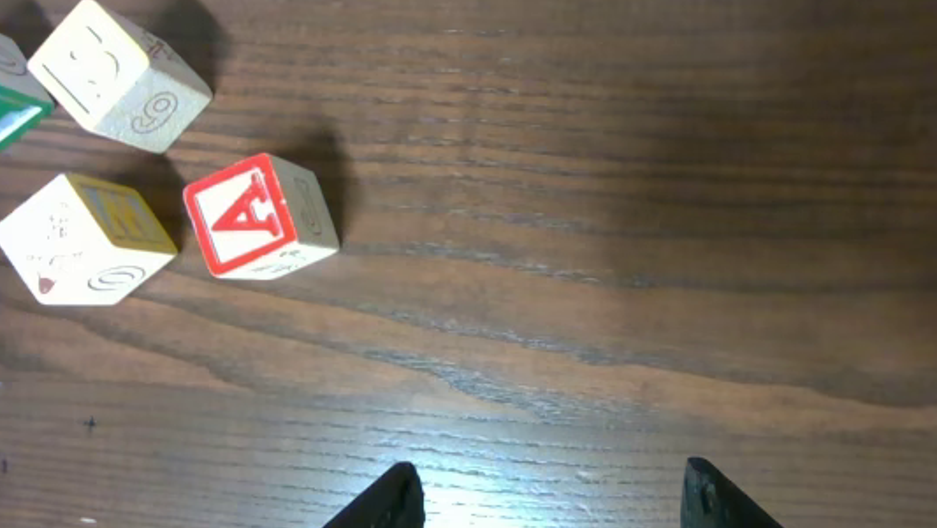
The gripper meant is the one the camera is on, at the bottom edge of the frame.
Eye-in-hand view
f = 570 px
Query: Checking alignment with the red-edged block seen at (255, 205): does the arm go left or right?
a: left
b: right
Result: a: left
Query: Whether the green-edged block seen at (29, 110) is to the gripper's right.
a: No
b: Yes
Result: a: No
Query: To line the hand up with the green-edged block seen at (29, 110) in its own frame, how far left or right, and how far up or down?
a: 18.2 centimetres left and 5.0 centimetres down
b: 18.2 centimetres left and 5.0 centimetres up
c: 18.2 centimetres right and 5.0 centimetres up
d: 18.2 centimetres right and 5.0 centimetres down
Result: b: 18.2 centimetres left and 5.0 centimetres up
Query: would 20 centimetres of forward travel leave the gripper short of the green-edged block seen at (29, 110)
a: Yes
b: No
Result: b: No
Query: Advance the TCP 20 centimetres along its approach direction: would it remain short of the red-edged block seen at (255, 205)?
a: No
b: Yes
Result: a: No
